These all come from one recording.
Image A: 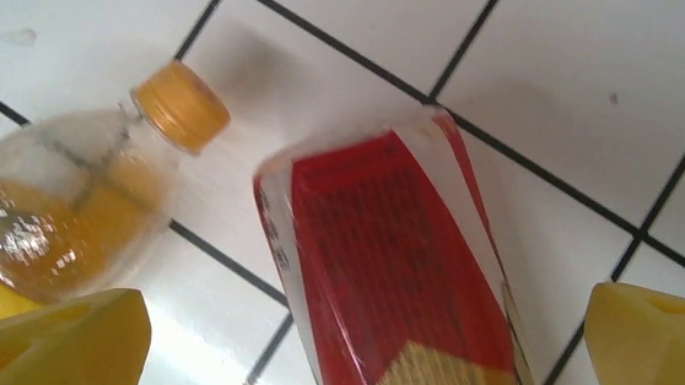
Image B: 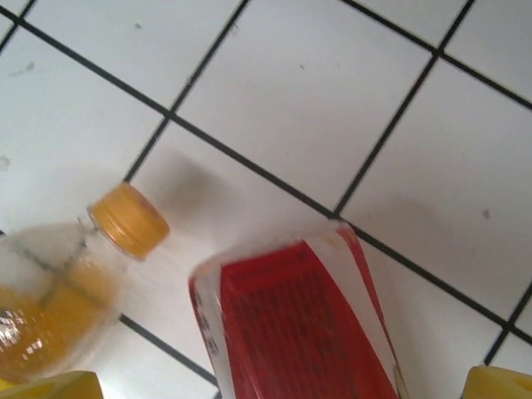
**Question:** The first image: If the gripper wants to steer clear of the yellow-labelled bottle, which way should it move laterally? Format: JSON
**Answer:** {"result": "right"}

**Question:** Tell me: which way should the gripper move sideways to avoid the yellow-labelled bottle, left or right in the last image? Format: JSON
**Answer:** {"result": "right"}

